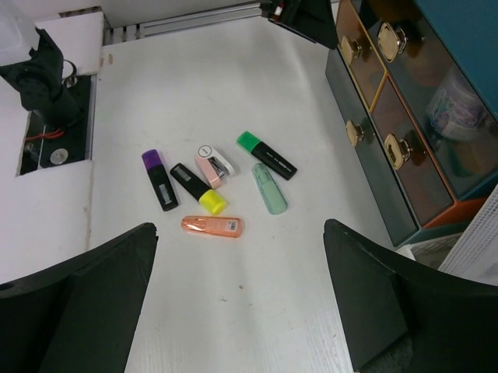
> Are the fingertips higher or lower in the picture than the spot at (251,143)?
lower
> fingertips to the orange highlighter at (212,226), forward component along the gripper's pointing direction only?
approximately 0.150 metres
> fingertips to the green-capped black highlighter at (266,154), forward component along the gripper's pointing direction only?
approximately 0.257 metres
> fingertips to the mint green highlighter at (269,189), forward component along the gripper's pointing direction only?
approximately 0.201 metres
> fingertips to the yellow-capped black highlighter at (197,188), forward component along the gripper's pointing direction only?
approximately 0.207 metres
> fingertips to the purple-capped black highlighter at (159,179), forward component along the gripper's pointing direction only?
approximately 0.224 metres
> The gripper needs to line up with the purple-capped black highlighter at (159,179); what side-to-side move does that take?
left by 0.130 metres
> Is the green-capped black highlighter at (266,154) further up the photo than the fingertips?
yes
